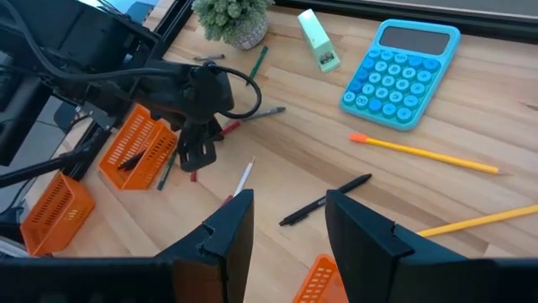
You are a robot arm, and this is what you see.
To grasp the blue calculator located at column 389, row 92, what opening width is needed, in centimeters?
10.9 cm
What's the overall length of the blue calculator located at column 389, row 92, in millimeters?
157 mm
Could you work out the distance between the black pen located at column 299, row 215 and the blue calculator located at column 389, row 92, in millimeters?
212 mm
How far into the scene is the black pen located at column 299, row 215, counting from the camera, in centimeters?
38.6 cm
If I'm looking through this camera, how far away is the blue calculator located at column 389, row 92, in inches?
14.7 in
